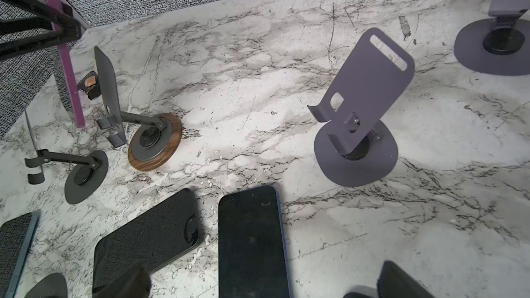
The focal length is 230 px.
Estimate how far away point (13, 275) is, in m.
0.326
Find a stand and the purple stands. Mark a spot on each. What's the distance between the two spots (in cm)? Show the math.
Stand: pixel (152, 141), depth ~ 36.5 cm
Purple stands: pixel (371, 75), depth ~ 18.8 cm
Gap across the image ~ 26.6 cm
Depth gap = 36.5 - 18.8 = 17.7 cm
Straight-line distance = sqrt(gap across the image**2 + depth gap**2) = sqrt(26.6**2 + 17.7**2) = 32.0 cm
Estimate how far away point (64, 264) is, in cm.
32.3
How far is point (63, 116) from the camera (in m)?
0.520
